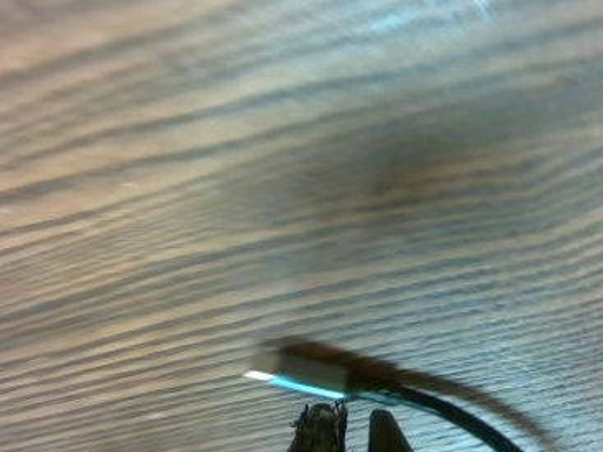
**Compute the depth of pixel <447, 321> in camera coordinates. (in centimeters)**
14.7 cm.

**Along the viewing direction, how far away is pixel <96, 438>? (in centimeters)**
17.7 cm.

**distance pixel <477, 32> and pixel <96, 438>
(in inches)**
6.6 in.

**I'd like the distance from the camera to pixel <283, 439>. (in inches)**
6.5 in.

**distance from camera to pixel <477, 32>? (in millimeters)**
131 mm.

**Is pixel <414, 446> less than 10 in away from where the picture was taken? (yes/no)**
Yes.

